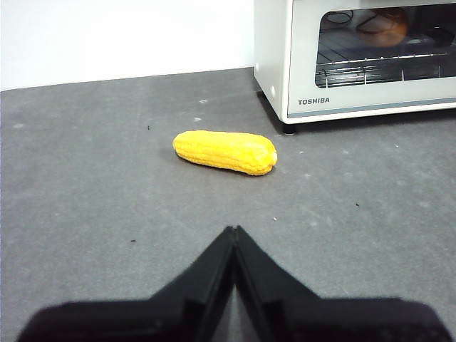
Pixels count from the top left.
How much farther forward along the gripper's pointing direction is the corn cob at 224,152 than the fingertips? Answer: 242 mm
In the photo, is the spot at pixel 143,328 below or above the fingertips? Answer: Below
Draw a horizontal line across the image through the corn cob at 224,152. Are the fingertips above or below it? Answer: Below
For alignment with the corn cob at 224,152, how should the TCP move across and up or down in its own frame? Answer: Left by 11 mm; down by 36 mm
